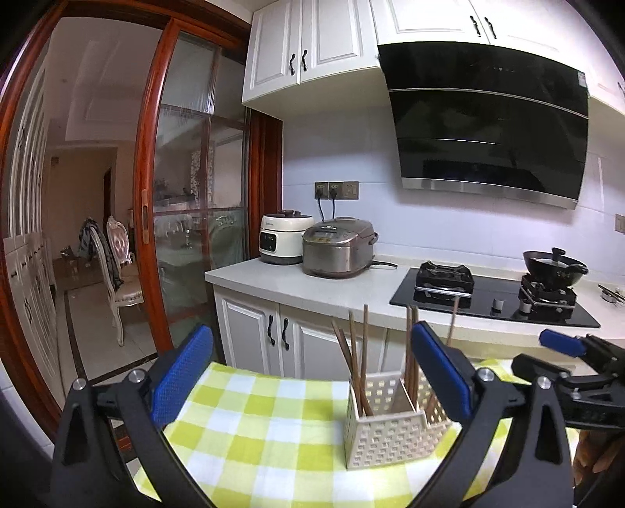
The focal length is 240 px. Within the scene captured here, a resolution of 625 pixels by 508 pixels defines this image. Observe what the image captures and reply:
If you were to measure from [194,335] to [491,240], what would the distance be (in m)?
1.198

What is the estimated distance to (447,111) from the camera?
67.8 cm

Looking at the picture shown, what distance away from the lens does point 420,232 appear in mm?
1074

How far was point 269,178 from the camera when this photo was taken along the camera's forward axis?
1.402 metres

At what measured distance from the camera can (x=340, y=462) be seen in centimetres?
27.2

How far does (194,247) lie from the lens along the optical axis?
110.8cm

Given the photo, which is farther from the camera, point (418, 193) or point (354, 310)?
point (418, 193)

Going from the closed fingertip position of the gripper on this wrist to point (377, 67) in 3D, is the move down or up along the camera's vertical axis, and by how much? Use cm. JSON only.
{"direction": "up", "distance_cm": 75.2}

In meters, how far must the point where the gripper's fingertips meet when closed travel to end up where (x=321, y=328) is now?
0.655

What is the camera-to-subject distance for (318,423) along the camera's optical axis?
1.189 feet

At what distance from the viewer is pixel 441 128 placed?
73.3 centimetres

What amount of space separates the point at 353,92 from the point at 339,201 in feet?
1.900

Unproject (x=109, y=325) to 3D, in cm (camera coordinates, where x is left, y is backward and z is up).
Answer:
(214.7, -181.8, -72.7)

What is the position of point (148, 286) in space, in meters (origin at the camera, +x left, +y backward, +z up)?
(0.699, -0.859, -0.124)

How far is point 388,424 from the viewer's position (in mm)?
224

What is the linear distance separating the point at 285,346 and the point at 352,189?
2.728 ft

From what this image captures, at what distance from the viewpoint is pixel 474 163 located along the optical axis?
0.754 metres

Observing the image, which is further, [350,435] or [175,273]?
[175,273]

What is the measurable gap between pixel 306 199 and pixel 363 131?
1.652 ft

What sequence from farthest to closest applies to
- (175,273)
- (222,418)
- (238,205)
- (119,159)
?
(119,159) → (238,205) → (175,273) → (222,418)

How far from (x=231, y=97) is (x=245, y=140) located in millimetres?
288

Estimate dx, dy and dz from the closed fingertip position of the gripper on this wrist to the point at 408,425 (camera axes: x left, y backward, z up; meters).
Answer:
(-0.118, -0.095, -0.171)

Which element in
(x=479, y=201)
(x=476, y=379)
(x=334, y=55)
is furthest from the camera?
(x=479, y=201)

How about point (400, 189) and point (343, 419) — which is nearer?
point (343, 419)

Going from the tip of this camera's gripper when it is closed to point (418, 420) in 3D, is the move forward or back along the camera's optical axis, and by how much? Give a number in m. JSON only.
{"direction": "forward", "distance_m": 0.092}

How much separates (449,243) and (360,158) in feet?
2.012

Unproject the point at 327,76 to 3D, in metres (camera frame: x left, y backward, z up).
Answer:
(-0.066, -0.778, 0.735)
